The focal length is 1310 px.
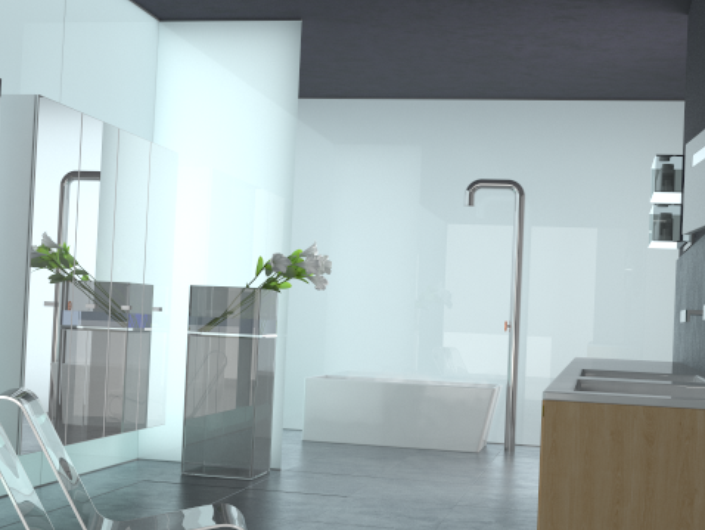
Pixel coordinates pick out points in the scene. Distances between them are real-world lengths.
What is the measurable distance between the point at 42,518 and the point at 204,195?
5273mm

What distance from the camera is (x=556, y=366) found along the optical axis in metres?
14.3

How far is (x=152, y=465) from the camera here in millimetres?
10701

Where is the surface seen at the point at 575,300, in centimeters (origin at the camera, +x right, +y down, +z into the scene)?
(241, 38, 1427)

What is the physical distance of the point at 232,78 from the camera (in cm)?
1110

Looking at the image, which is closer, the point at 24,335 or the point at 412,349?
the point at 24,335

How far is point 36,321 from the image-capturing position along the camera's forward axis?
803 cm

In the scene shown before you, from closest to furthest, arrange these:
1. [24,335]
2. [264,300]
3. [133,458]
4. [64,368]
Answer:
[24,335]
[64,368]
[264,300]
[133,458]

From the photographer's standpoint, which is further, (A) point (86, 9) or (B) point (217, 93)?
(B) point (217, 93)

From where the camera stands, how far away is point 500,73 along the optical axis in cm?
1308

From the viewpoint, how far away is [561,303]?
14294 millimetres

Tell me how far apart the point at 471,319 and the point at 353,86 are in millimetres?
2858

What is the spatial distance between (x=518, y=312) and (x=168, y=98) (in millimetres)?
4525

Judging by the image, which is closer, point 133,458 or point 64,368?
point 64,368

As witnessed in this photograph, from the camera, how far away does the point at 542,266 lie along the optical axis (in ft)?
47.1

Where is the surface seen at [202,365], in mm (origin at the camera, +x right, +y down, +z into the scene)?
(-1176, 787, 10207)

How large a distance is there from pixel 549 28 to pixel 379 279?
14.4ft

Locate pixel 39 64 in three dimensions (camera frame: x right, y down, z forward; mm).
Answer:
(-2147, -1374, 8875)

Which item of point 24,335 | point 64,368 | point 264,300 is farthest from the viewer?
point 264,300

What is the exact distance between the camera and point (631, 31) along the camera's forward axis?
11076 mm

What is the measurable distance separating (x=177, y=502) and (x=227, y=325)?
1849mm

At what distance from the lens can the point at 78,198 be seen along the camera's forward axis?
863 centimetres

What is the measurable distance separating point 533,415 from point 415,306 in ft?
5.74
